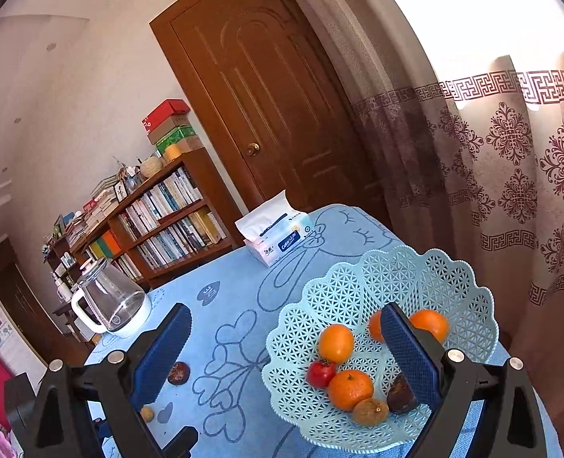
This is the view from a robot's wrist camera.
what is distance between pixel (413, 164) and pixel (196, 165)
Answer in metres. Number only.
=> 1.02
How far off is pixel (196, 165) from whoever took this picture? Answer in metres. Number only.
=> 1.20
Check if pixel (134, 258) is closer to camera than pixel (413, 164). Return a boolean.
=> false
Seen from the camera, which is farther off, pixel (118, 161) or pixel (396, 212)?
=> pixel (118, 161)
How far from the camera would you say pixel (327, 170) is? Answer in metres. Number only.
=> 1.29
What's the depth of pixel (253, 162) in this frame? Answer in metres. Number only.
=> 1.34
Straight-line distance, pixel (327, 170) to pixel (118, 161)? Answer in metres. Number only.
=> 1.41
